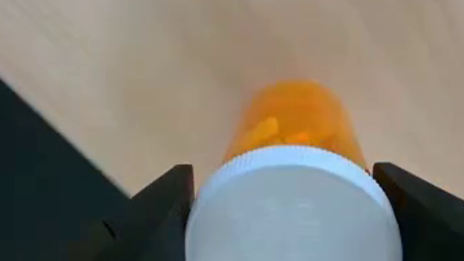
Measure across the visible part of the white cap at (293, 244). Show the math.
Actual span ≈ 4.2 cm
Endpoints: (185, 244), (400, 244)
Span in pixels = 400 - 185 = 215 px
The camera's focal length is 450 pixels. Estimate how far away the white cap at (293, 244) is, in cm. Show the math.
Depth = focal length · actual span / span in pixels = 450 · 4.2 / 215 = 8.8 cm
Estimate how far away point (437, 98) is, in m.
0.168
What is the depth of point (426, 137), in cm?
17.3
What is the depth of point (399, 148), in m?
0.174
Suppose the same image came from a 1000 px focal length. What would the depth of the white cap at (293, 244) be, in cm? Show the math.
Depth = focal length · actual span / span in pixels = 1000 · 4.2 / 215 = 19.5 cm
